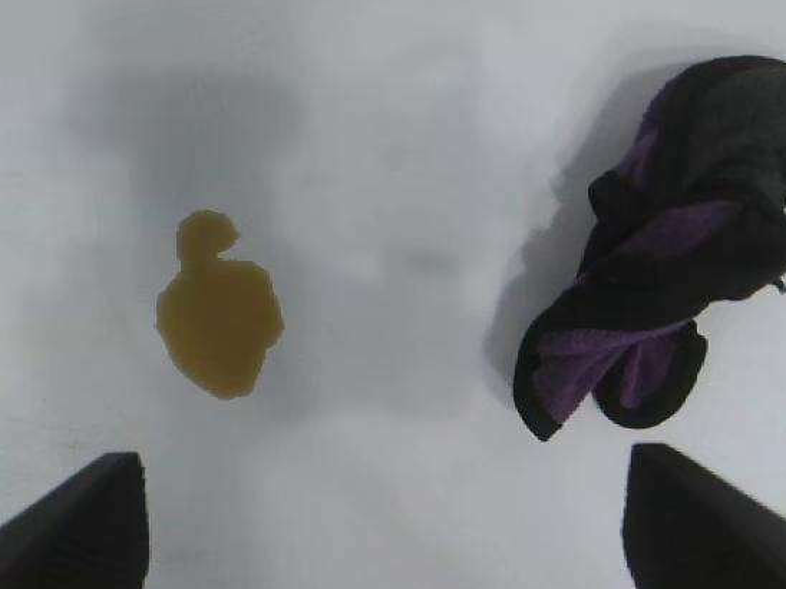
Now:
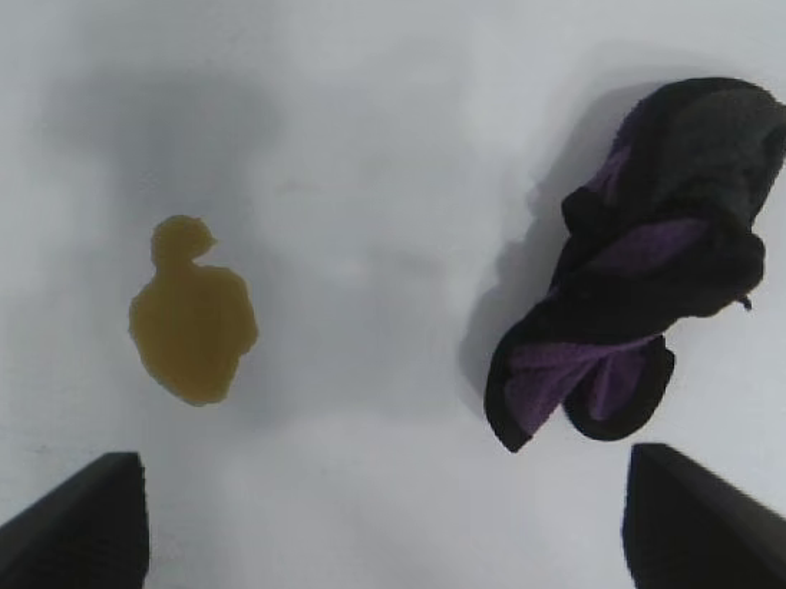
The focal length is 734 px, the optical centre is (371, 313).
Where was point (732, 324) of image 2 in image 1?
[766, 308]
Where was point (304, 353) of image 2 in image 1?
[330, 345]
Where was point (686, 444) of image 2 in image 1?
[719, 432]
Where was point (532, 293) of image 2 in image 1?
[560, 280]
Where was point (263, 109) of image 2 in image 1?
[284, 102]
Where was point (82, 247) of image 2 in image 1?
[108, 244]
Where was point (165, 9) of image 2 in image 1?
[185, 5]
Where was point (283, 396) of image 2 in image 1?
[309, 389]
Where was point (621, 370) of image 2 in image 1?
[652, 357]
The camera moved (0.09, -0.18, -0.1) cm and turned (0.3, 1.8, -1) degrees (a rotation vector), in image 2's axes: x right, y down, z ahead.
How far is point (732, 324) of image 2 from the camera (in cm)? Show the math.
In image 1: (766, 308)
Lens distortion: small
With the camera's turn undone = (766, 308) rotated by (-0.3, -1.8, 1) degrees = (737, 318)
Parallax in y = 318 - 324 = -6 px, too small to triangulate
Depth ≈ 27.1 cm
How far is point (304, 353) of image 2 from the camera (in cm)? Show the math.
In image 1: (330, 345)
Lens distortion: small
With the camera's turn undone = (330, 345) rotated by (-0.3, -1.8, 1) degrees = (306, 348)
Parallax in y = 348 - 353 = -5 px, too small to triangulate
Depth ≈ 30.8 cm
